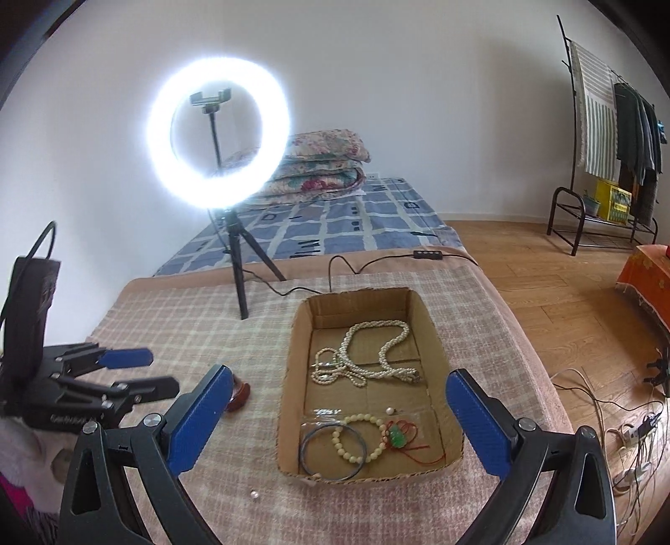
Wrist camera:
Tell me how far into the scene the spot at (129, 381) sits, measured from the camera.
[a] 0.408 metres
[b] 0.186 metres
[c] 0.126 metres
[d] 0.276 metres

c

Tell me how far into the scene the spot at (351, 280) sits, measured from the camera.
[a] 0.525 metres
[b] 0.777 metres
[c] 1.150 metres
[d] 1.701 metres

a

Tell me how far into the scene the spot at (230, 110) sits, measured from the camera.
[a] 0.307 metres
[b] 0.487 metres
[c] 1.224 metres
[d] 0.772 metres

c

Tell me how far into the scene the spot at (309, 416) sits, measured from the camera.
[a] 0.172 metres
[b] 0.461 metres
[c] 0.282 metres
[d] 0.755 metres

c

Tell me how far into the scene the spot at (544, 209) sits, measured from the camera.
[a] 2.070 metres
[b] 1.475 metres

b

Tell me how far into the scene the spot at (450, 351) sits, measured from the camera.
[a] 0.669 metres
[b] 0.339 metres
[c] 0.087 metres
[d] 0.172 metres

b

